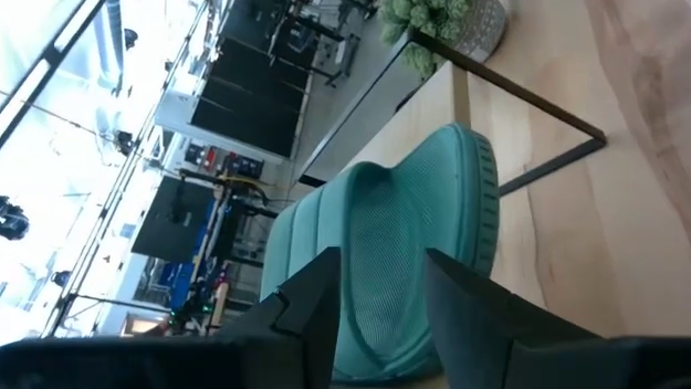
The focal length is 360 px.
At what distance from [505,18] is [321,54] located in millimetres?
4919

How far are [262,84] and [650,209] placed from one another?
17.021 feet

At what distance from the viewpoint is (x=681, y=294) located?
7.84 inches

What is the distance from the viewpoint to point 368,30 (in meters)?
4.041

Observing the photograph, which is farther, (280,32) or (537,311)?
(280,32)

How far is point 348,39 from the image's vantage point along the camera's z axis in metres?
4.357

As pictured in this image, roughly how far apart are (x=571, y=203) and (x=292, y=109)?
16.729ft

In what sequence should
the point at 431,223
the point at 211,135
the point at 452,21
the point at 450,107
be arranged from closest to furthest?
the point at 431,223
the point at 450,107
the point at 452,21
the point at 211,135

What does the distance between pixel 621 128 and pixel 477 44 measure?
0.665 ft

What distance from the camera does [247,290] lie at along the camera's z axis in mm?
2901

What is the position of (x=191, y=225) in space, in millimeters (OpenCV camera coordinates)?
(-1221, 252, 2848)

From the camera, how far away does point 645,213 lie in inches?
9.00

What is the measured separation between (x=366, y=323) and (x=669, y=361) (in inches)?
4.61

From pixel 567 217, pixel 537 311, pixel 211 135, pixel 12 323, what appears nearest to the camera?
pixel 537 311

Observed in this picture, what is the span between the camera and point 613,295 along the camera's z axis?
0.760ft

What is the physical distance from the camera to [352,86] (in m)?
3.966

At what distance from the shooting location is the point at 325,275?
8.4cm

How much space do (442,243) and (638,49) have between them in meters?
0.266

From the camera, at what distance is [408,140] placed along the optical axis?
241 millimetres

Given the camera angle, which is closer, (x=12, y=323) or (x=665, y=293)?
(x=665, y=293)

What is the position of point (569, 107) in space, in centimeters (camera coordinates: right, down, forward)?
(19.6, -7.6, 30.8)

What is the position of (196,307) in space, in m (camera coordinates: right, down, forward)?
(-1.181, 0.898, 2.818)
